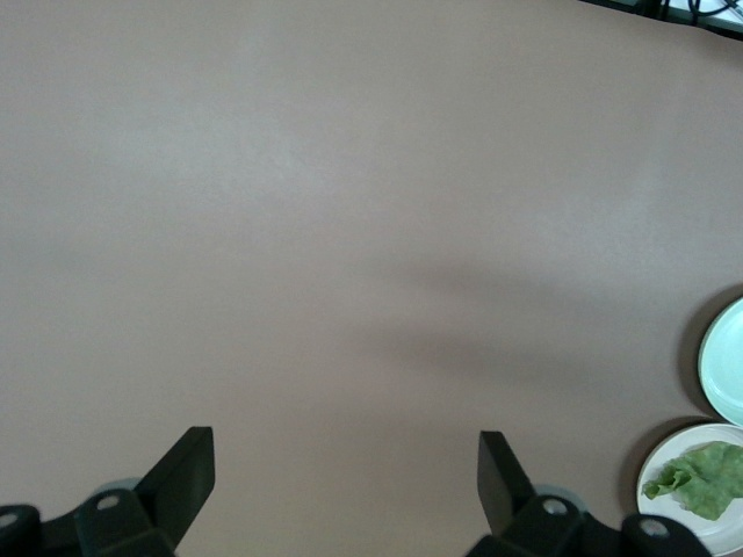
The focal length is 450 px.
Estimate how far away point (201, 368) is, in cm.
60.0
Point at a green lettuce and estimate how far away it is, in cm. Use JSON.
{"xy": [705, 476], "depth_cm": 61.7}
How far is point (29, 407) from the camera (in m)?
0.604
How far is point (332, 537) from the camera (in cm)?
63.9
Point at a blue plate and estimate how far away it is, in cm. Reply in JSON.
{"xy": [721, 353], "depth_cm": 59.6}
